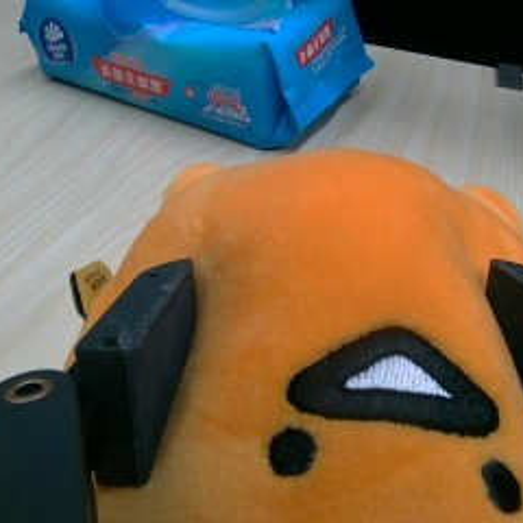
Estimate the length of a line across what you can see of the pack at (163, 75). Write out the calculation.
Physical size: about 21.6 cm
Endpoints: (46, 75), (362, 75)
Size in pixels = 362 - 46 = 316 px
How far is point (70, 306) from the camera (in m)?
0.189
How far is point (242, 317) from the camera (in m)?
0.087
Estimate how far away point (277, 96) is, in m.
0.257
